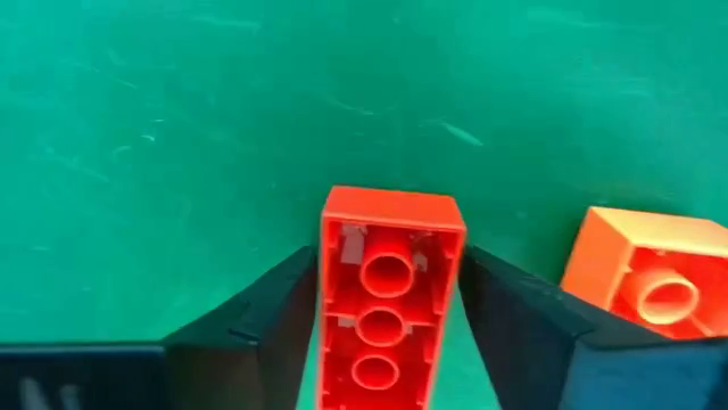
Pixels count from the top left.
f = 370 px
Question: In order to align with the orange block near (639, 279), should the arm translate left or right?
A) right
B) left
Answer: A)

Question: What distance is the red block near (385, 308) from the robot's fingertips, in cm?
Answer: 1.7 cm.

